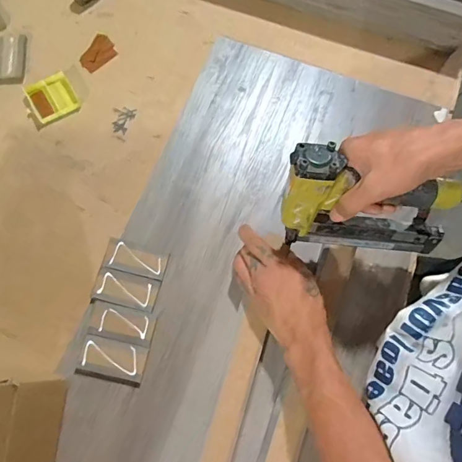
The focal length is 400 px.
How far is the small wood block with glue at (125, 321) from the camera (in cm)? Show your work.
Edges: (88, 316), (153, 333)
True size ~ 8.3 cm
Size in the image = sqrt((153 - 88)**2 + (333 - 316)**2) = 67 px
Depth = focal length * true size / size in the image = 400 * 8.3 / 67 = 49.6 cm
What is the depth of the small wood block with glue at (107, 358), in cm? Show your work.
Edges: (80, 353), (144, 368)
True size ~ 7.9 cm
Size in the image = sqrt((144 - 80)**2 + (368 - 353)**2) = 66 px
Depth = focal length * true size / size in the image = 400 * 7.9 / 66 = 47.9 cm
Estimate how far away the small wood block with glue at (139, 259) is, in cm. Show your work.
Edges: (105, 251), (166, 266)
True size ~ 8.0 cm
Size in the image = sqrt((166 - 105)**2 + (266 - 251)**2) = 63 px
Depth = focal length * true size / size in the image = 400 * 8.0 / 63 = 50.8 cm
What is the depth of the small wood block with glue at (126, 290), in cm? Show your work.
Edges: (95, 282), (157, 296)
True size ~ 7.9 cm
Size in the image = sqrt((157 - 95)**2 + (296 - 282)**2) = 64 px
Depth = focal length * true size / size in the image = 400 * 7.9 / 64 = 49.4 cm
